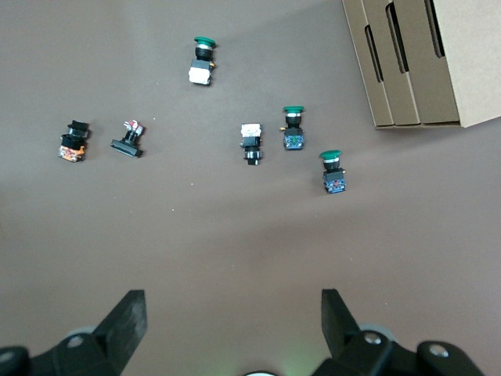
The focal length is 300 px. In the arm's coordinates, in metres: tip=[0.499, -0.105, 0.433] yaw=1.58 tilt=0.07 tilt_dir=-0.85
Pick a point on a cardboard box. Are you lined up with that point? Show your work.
Cardboard box: pixel (428, 54)
Spot straight below the gripper: (256, 183)
Offset right in the image ≈ 0.205 m
Offset up in the image ≈ 0.180 m
Image right, in the arm's axes = (cos(yaw), sin(yaw)) = (cos(1.58), sin(1.58)) = (-0.009, 1.000)
Image up, in the arm's axes = (-sin(yaw), cos(yaw)) = (-1.000, -0.009)
Move = offset right × image right + offset up × image up = 0.205 × (-0.009, 1.000) + 0.180 × (-1.000, -0.009) = (-0.182, 0.203) m
Goal = tip + move = (0.499, -0.105) + (-0.182, 0.203) = (0.317, 0.098) m
Length of the move = √((-0.182)² + 0.203²) = 0.273 m
Lined up (within 0.02 m)? 0.273 ≥ 0.02, so no
